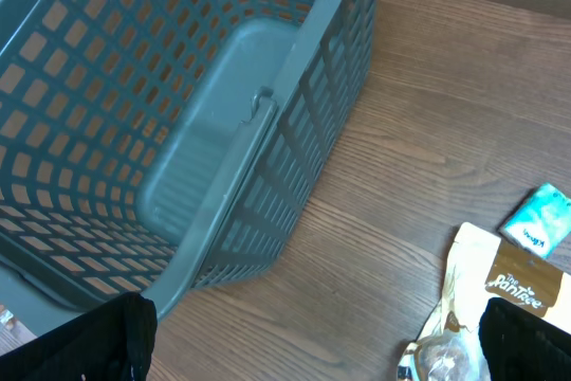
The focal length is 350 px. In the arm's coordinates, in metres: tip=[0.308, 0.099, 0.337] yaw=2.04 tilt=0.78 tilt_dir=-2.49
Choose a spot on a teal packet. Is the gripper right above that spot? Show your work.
Teal packet: pixel (549, 215)
Spot straight below the gripper: (361, 303)
Offset right in the image ~ 0.210 m
Offset up in the image ~ 0.095 m
Image right, in the arm's axes = (cos(yaw), sin(yaw)) = (cos(2.04), sin(2.04)) = (-0.452, 0.892)
Image up, in the arm's axes = (-sin(yaw), cos(yaw)) = (-0.892, -0.452)
Move = offset right * image right + offset up * image up = 0.210 * (-0.452, 0.892) + 0.095 * (-0.892, -0.452) = (-0.180, 0.144) m
Target = tip + move = (0.308, 0.099) + (-0.180, 0.144) = (0.128, 0.243) m
Length of the move = sqrt((-0.180)**2 + 0.144**2) = 0.231 m
Lined up (within 0.02 m)? 0.231 >= 0.02, so no
